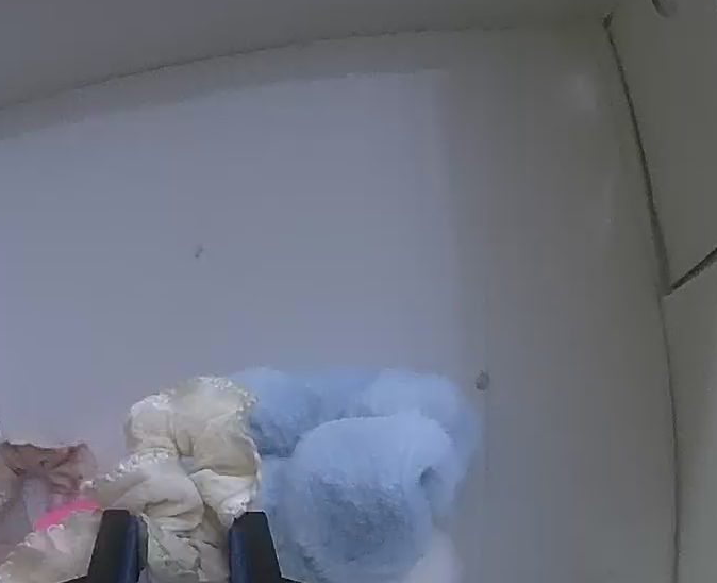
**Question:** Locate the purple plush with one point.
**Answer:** no purple plush in this image

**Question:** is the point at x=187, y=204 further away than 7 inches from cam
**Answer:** yes

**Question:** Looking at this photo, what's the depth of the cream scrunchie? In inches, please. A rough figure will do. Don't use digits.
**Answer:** five inches

